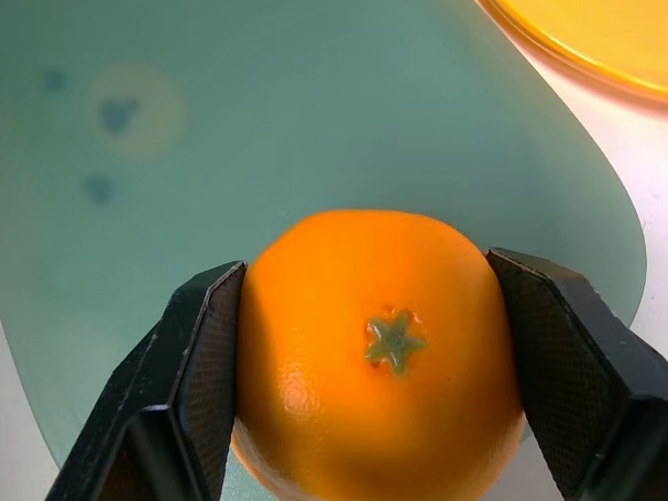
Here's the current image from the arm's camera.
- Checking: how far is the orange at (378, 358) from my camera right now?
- 2.9 inches
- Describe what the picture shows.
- A gripper with two black jaws holds an orange fruit with a green star-shaped stem end above a green mat-like surface, with part of a yellow rounded object in the top right corner.
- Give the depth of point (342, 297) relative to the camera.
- 3.0 inches
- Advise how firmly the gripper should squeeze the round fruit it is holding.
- Gently, just enough to avoid slipping
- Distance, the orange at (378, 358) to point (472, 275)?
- 1.0 inches
